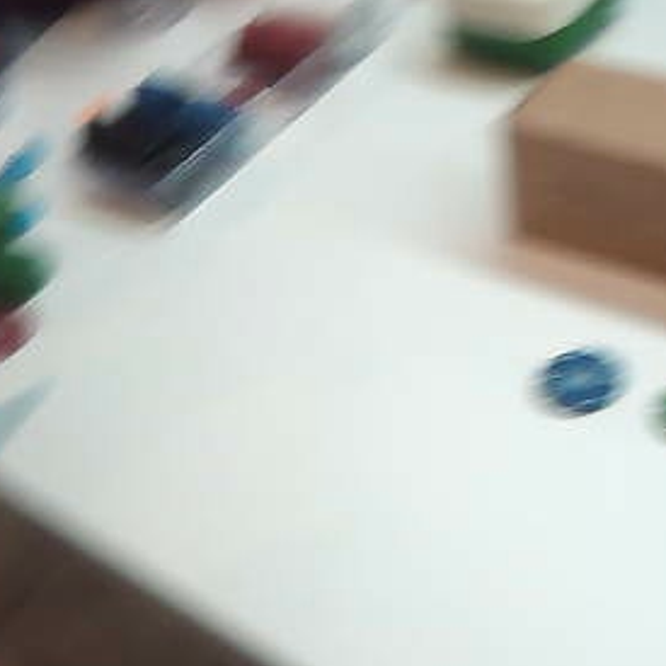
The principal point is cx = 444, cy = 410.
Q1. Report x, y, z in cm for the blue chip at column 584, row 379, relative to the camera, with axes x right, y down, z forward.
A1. (6.3, -1.4, 49.2)

